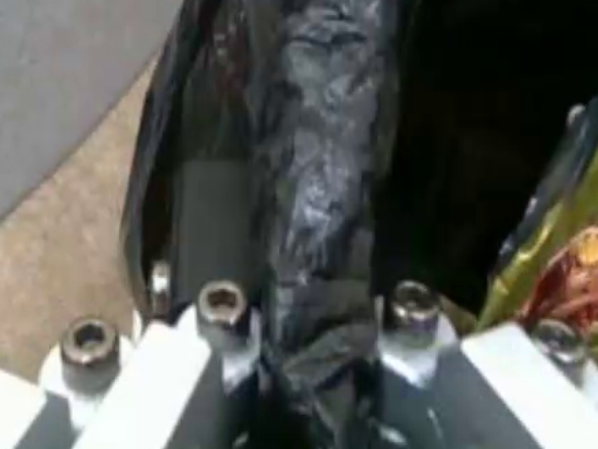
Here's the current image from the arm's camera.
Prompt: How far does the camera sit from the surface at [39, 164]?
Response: 49 cm

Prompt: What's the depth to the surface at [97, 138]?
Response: 53 cm

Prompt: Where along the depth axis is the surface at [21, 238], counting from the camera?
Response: 48 cm

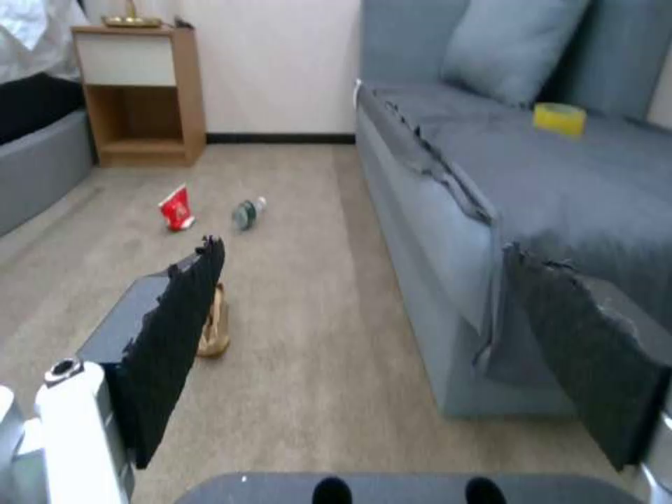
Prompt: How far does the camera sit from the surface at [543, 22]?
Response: 106 cm

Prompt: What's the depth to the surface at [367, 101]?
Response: 128 cm

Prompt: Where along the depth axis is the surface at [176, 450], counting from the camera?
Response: 58 cm

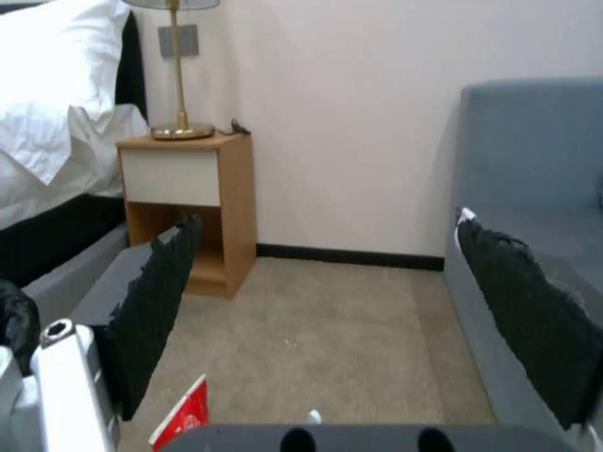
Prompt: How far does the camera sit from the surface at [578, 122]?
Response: 94 cm

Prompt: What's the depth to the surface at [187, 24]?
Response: 128 cm

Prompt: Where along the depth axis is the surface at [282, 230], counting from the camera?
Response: 140 cm

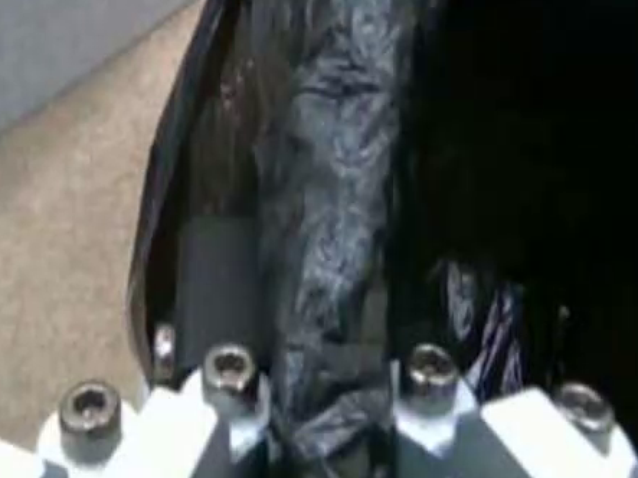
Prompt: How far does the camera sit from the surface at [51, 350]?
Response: 46 cm

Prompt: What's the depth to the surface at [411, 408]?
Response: 10 cm

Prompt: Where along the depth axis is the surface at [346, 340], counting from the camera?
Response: 9 cm

